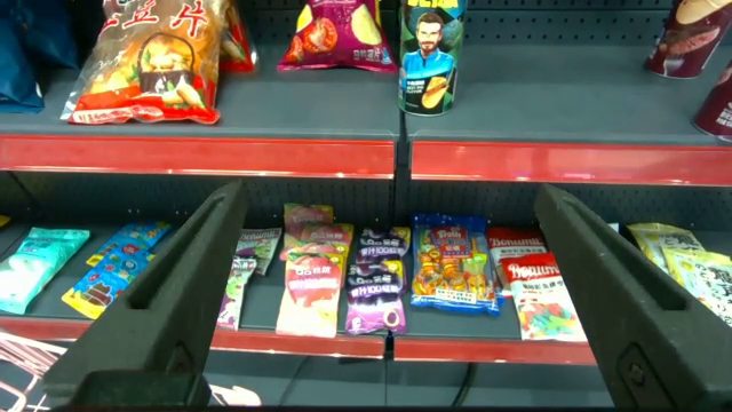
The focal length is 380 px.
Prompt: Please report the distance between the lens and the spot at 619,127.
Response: 39.5 cm

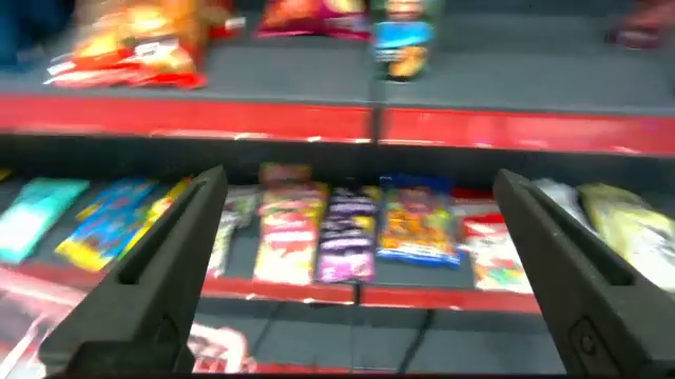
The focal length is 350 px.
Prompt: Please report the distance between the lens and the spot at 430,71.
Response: 43.9 cm

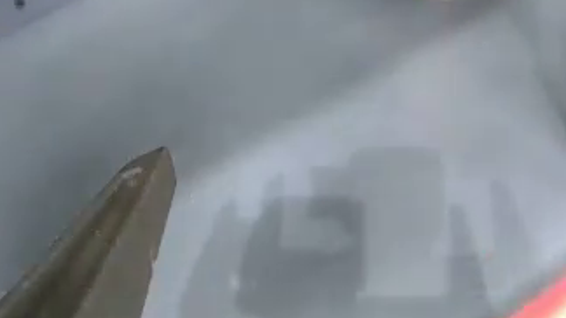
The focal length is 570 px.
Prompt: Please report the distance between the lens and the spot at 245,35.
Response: 34.4 cm

